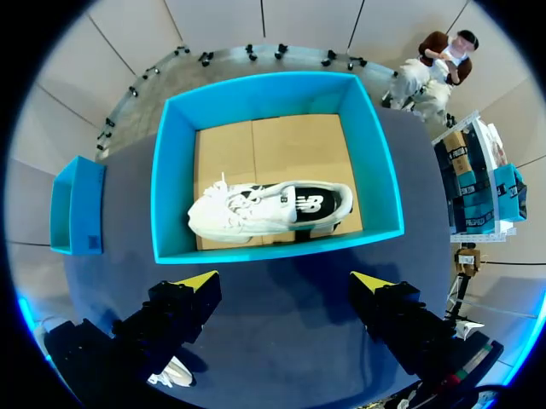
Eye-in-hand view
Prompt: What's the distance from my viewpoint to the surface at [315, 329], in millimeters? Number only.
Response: 331

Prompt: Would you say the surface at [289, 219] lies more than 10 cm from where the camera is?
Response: yep

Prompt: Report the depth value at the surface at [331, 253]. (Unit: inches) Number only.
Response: 13.9

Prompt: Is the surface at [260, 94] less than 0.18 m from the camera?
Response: nope

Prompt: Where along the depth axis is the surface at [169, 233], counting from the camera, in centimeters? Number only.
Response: 25.2

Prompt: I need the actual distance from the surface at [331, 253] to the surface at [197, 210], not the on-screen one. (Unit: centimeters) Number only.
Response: 27.2

